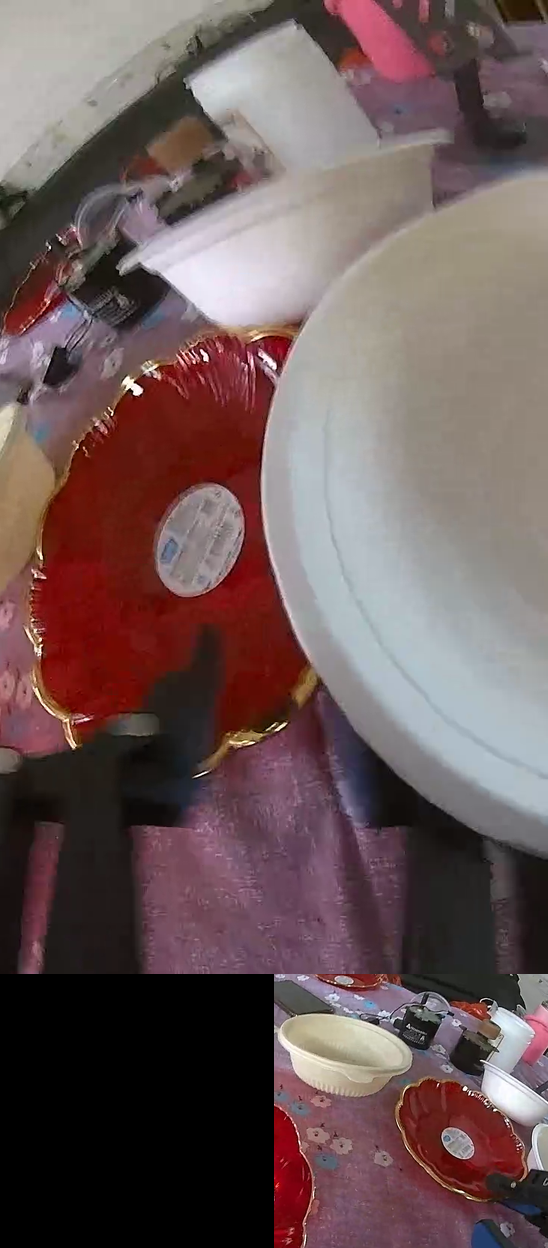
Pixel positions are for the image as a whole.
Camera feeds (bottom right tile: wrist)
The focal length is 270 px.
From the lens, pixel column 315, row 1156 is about 216 mm away.
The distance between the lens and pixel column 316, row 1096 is 267 mm.
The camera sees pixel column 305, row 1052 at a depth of 217 mm.
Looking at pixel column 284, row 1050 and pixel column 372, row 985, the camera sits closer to pixel column 284, row 1050.
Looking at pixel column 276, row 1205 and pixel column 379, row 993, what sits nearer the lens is pixel column 276, row 1205.
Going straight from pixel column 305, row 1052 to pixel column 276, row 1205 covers 133 mm.
